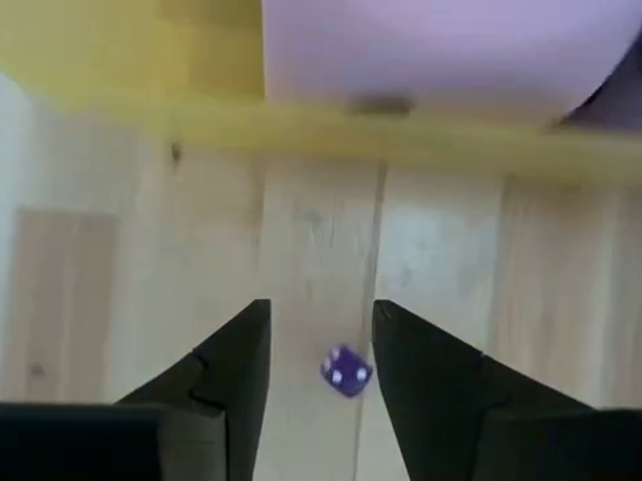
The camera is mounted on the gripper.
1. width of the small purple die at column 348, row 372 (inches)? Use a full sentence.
Side to side, the width of the small purple die at column 348, row 372 is about 0.6 inches.
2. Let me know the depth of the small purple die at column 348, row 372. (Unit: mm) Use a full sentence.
The distance between the lens and the small purple die at column 348, row 372 is 146 millimeters.
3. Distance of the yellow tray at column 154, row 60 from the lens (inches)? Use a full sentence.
From where the picture was taken, the yellow tray at column 154, row 60 is about 6.3 inches away.
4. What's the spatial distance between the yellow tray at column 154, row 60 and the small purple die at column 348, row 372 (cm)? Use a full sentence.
The distance from the yellow tray at column 154, row 60 to the small purple die at column 348, row 372 is 13.2 centimeters.
